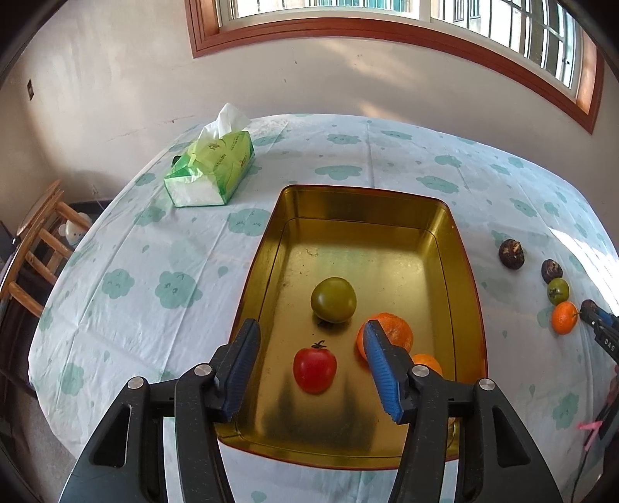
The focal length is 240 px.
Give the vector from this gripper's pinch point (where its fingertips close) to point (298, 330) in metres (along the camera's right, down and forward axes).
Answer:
(-0.010, 0.023, 0.065)

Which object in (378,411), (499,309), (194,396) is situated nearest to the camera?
(194,396)

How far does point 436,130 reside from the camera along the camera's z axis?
60.9cm

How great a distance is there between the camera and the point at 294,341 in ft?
0.62

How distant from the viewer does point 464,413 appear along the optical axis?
60 millimetres

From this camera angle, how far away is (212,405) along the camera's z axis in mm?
63

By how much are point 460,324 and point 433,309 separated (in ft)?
0.11

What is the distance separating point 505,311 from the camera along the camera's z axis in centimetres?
18.9

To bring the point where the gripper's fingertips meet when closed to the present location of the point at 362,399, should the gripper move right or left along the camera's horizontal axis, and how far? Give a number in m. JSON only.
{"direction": "right", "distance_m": 0.040}

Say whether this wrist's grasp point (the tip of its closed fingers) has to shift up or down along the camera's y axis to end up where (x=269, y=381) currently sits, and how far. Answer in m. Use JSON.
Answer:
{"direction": "down", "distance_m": 0.060}

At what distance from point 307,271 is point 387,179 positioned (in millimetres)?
197

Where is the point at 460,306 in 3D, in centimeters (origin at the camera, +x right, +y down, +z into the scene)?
(13.2, 3.9, 17.7)

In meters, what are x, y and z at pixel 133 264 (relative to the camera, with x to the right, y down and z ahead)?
(-0.232, 0.003, 0.249)

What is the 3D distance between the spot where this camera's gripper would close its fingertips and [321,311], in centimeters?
5.4

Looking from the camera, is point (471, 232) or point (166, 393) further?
point (471, 232)

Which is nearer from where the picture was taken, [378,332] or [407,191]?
[378,332]

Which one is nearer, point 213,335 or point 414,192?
point 213,335

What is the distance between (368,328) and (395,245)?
0.16 metres

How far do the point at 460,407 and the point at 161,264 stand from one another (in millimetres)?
302

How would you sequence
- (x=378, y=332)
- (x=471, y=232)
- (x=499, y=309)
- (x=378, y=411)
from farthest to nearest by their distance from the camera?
(x=471, y=232) > (x=499, y=309) > (x=378, y=411) > (x=378, y=332)

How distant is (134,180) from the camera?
39.2cm

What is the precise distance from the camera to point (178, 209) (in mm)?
309

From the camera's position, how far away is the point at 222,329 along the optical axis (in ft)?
0.65

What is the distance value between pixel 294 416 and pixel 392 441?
3.11 inches

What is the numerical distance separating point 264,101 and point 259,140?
1.271 ft

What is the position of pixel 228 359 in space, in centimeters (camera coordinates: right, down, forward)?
(-3.2, 3.8, 8.4)

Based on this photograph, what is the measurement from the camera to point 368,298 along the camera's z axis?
8.32 inches
